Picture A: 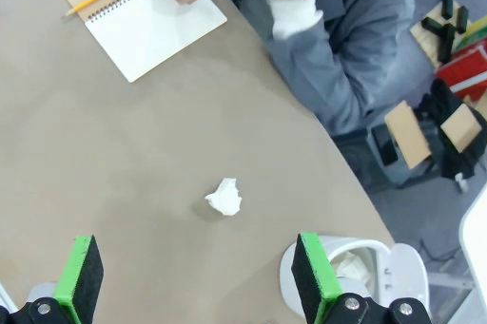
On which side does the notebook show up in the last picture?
left
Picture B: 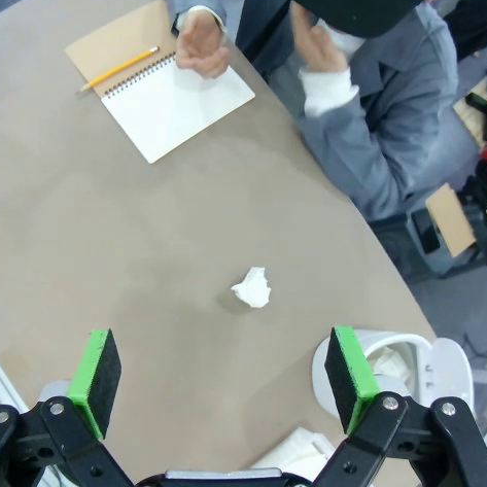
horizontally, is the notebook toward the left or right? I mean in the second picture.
left
